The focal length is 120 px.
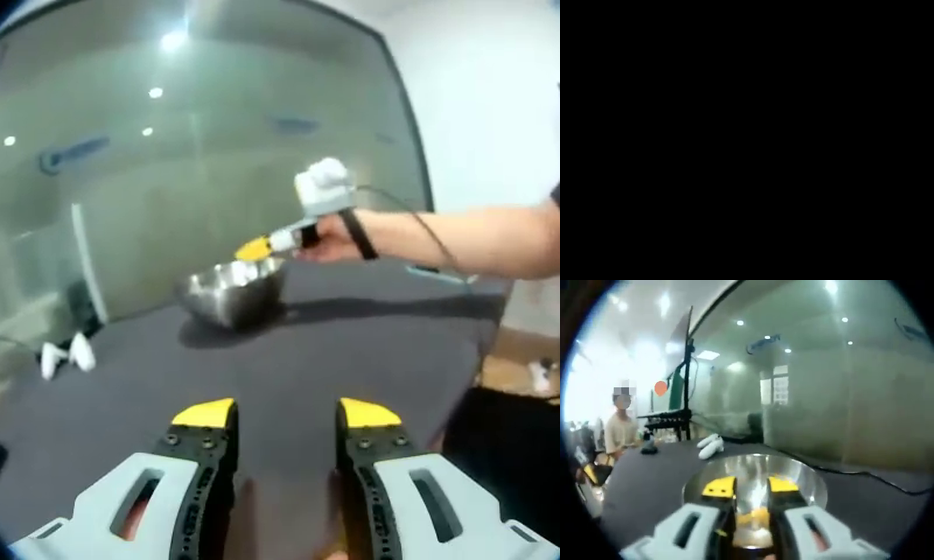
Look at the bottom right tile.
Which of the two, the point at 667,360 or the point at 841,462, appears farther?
the point at 667,360

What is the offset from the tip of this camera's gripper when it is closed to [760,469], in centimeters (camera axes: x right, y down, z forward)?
(0.6, 4.3, 10.7)

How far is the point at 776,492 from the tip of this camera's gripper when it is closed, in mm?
48

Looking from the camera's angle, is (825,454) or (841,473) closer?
(841,473)

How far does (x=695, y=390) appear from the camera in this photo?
1299 mm

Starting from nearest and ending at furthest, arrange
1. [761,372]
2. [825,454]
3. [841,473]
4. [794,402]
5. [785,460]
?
[785,460], [841,473], [825,454], [794,402], [761,372]

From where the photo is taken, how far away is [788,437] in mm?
527

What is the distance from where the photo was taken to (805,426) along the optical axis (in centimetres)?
45.6

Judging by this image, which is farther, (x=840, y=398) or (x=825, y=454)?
(x=825, y=454)

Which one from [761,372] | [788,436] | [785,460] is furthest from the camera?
[761,372]

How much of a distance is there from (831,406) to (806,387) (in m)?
0.122

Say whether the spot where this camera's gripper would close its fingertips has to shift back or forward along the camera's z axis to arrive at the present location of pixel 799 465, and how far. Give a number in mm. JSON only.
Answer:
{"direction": "forward", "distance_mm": 73}

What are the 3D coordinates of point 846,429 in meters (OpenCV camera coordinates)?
(0.322, 0.030, 0.328)

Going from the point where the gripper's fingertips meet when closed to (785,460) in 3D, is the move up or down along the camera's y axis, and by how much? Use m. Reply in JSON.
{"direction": "down", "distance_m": 0.021}

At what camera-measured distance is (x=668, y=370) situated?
2.399 ft

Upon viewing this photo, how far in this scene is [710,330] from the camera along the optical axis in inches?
37.37

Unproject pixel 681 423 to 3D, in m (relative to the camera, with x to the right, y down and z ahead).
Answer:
(-0.926, 0.040, 1.433)

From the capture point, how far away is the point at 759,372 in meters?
0.598

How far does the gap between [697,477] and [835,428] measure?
1.413ft

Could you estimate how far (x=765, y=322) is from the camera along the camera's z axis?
0.503 meters

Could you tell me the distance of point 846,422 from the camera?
326 millimetres

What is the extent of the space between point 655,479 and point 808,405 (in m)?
0.577

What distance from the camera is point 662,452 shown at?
429 mm

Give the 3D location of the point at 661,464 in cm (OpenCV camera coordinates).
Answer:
(-31.8, 15.5, 32.8)

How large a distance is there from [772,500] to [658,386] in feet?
13.363

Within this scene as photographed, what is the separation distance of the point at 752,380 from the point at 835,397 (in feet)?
1.388

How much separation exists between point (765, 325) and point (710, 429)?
36.63 inches
